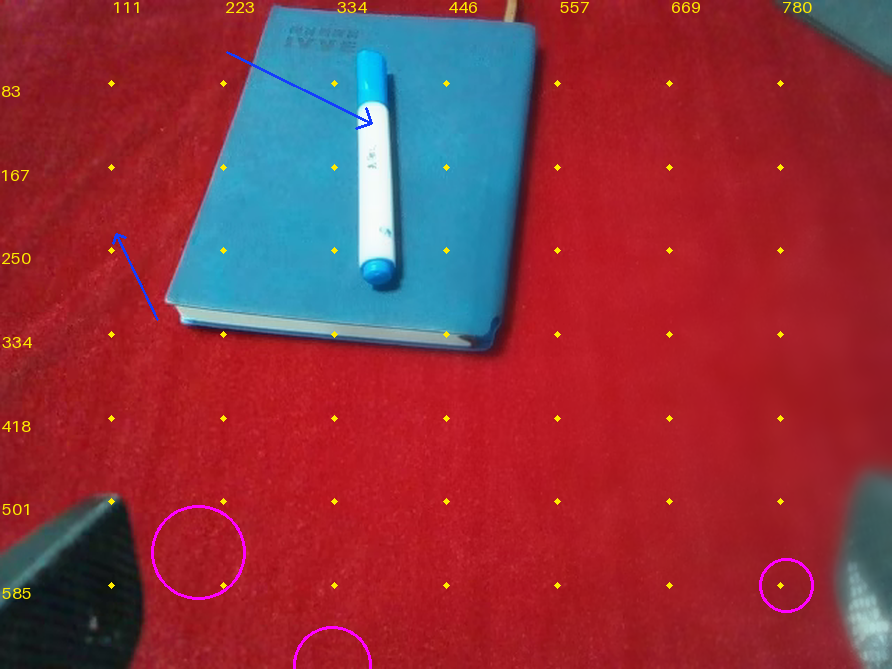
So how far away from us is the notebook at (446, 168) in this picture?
421 mm
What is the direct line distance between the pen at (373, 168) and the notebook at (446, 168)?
39 mm
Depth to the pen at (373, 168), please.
405 mm
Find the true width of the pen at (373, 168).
17 mm
